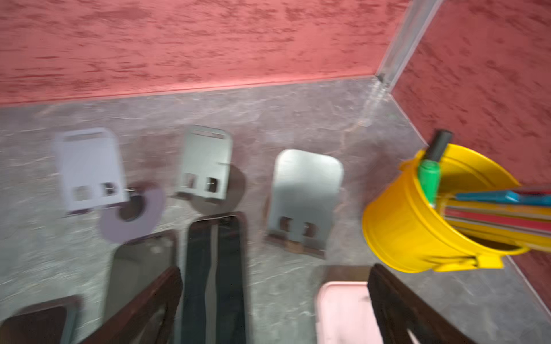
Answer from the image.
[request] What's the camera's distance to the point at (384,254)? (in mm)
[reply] 230
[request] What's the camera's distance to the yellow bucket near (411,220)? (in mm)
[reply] 177
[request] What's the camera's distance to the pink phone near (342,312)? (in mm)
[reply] 188
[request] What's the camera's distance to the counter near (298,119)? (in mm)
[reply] 368
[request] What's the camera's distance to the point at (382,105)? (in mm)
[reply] 393
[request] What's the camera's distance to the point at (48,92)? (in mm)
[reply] 392
